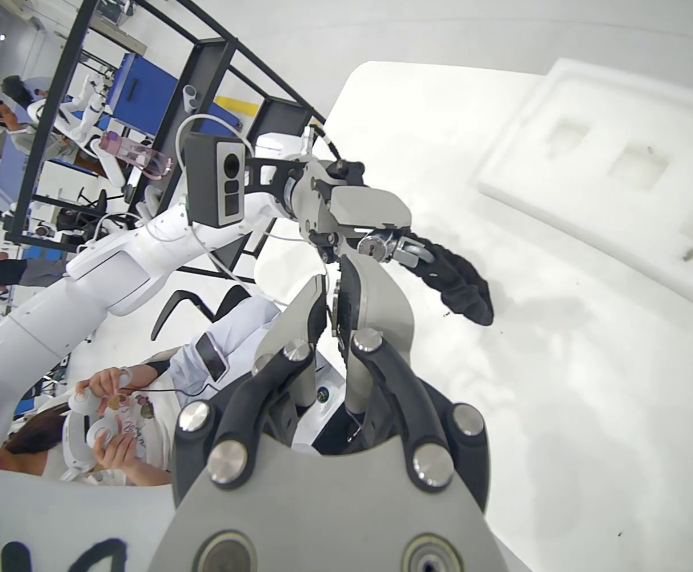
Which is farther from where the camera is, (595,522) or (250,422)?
(595,522)

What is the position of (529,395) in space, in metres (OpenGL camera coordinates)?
(0.245, -0.146, -0.361)

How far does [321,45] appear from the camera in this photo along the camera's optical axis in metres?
1.613

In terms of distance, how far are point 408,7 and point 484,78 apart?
139.2 centimetres

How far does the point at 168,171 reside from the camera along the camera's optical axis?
900 millimetres

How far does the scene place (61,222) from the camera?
2.893m

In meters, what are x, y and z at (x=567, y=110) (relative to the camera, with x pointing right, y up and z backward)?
(0.302, 0.240, -0.340)

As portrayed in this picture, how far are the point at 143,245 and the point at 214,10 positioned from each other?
4102mm

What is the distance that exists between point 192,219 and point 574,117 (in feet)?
1.576

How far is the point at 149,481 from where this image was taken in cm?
62.8

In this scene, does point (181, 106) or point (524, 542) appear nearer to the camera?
point (524, 542)

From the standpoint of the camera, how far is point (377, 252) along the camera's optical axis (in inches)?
7.37

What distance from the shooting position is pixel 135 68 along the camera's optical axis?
1.387m

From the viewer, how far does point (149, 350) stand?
8.009ft

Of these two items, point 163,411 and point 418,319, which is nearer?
point 418,319

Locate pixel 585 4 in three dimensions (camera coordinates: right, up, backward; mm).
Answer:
(903, 1047, -835)

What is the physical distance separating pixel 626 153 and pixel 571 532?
0.473 m

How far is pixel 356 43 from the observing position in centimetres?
144.7

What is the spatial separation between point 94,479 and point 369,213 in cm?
87.8

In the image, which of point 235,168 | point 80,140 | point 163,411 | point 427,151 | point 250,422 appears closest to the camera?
point 250,422

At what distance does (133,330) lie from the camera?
2773 mm

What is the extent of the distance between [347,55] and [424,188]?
5.046 feet

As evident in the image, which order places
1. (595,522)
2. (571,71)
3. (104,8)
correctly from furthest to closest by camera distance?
(104,8)
(571,71)
(595,522)
